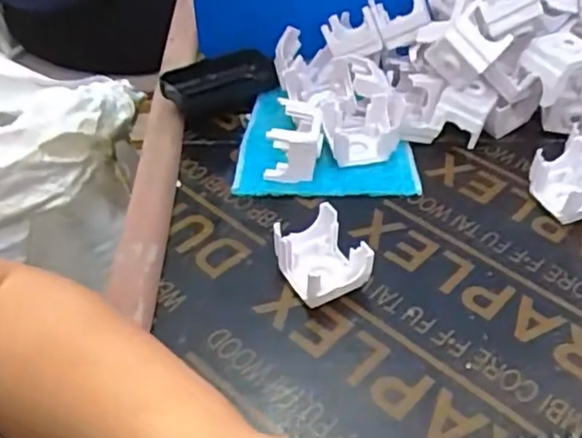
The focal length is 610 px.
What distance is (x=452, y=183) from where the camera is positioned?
49.3 cm

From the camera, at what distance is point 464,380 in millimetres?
358

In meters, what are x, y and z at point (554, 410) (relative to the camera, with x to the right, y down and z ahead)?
(0.154, 0.112, 0.341)

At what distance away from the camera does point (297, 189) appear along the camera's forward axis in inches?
18.84

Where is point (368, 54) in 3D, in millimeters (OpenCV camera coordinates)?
(68, -142, 533)

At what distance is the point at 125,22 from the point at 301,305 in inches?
30.24

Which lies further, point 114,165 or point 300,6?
point 300,6

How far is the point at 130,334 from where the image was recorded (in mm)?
285

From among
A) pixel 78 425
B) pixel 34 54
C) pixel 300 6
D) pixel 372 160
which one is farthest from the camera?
pixel 34 54

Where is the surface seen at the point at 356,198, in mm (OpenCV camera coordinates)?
(52, -16, 477)

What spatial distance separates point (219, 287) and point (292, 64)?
0.222 metres

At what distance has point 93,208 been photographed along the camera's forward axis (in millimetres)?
665

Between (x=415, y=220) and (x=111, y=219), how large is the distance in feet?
1.183

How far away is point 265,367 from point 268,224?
4.96 inches

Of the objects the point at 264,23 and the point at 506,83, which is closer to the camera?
the point at 506,83

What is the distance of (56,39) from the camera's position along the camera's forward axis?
110.8cm

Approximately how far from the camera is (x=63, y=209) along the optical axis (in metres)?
0.660

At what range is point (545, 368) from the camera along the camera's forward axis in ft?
1.191

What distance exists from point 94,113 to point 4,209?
128 mm

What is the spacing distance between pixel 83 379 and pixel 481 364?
0.770 feet

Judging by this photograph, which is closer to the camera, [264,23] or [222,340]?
[222,340]

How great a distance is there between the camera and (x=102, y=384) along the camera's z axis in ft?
0.794

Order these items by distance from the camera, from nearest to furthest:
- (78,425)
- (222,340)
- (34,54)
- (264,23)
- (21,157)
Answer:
(78,425), (222,340), (21,157), (264,23), (34,54)
